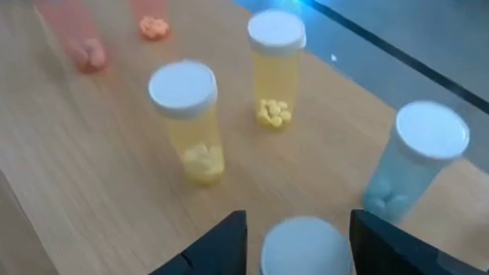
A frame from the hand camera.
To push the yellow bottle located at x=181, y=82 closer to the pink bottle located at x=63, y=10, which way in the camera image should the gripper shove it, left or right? Left
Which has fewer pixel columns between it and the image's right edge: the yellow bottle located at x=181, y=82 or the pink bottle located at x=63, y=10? The yellow bottle
